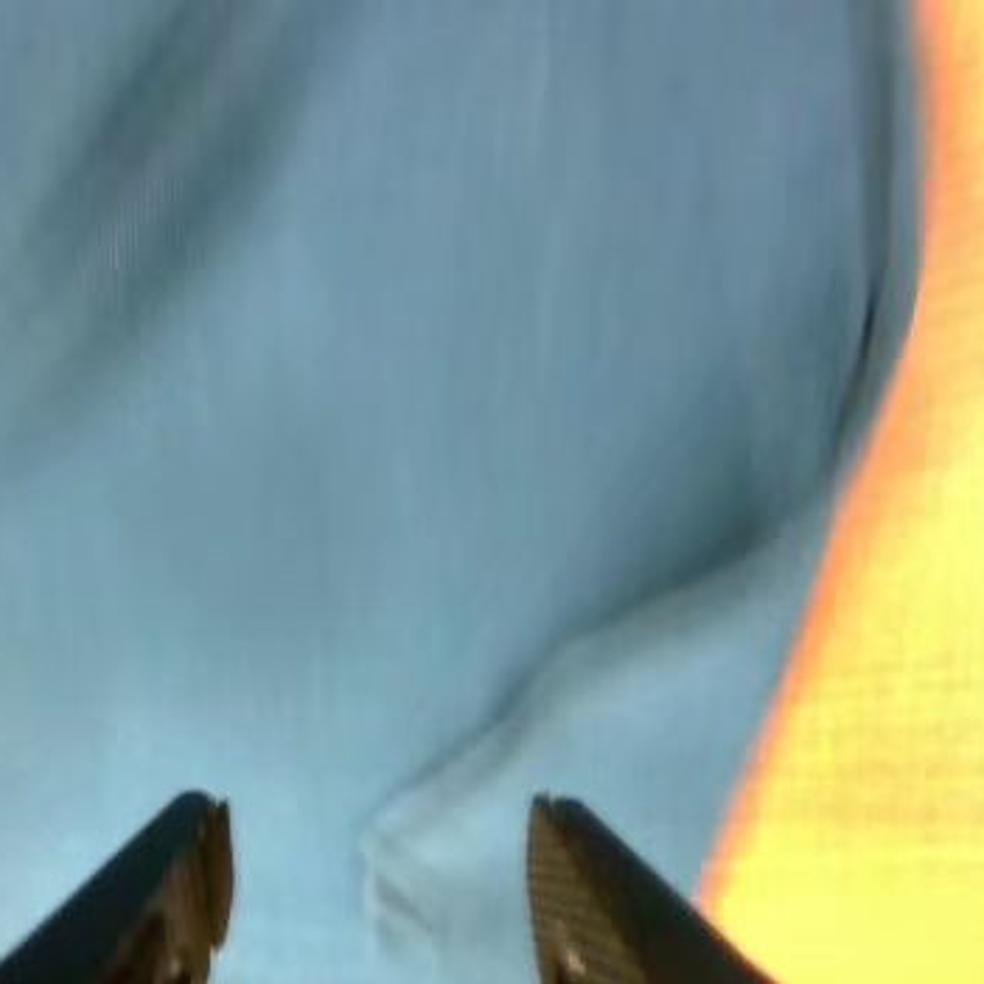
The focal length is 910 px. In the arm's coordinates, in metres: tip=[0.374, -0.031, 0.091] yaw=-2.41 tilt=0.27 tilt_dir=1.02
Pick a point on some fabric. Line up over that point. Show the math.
Fabric: at (192, 391)
Spot straight below the gripper: (514, 434)
Offset right in the picture ≈ -0.072 m
Offset up in the picture ≈ 0.001 m
Picture right, in the arm's axes = (cos(yaw), sin(yaw)) = (cos(-2.41), sin(-2.41)) = (-0.744, -0.668)
Picture up, in the arm's axes = (-sin(yaw), cos(yaw)) = (0.668, -0.744)
Move = offset right * picture right + offset up * picture up = -0.072 * (-0.744, -0.668) + 0.001 * (0.668, -0.744) = (0.054, 0.047) m
Goal = tip + move = (0.374, -0.031) + (0.054, 0.047) = (0.428, 0.016) m
Length of the move = sqrt(0.054^2 + 0.047^2) = 0.072 m
Lined up to begin with (within 0.02 m)? 0.072 >= 0.02, so no
